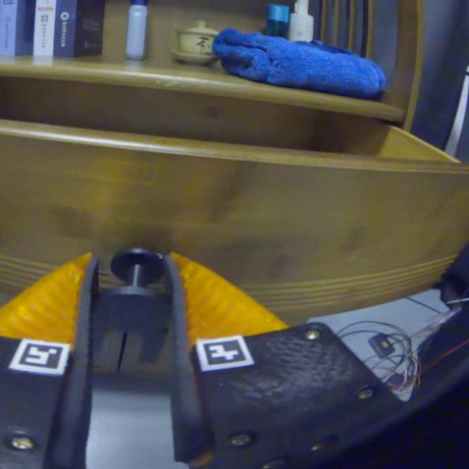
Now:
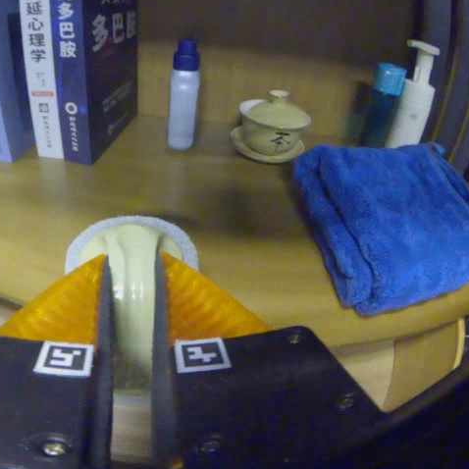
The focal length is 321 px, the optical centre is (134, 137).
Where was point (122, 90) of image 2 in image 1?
[94, 25]
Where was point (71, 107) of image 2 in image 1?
[64, 15]
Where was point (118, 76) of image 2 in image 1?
[93, 10]
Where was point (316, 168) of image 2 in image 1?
[224, 39]
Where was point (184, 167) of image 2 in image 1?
[137, 61]
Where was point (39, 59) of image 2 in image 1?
out of view
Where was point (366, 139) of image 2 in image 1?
hidden
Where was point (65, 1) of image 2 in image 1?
out of view
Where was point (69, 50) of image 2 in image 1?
out of view
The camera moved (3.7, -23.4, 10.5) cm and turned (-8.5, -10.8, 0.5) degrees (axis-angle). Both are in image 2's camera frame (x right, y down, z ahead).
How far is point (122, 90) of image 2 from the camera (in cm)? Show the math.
Same point in image 1: (94, 25)
Lens distortion: too large to triangulate
Depth by eye ≈ 37.7 cm
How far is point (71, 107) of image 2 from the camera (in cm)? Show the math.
Same point in image 1: (64, 15)
Lens distortion: too large to triangulate
Depth by eye ≈ 30.8 cm
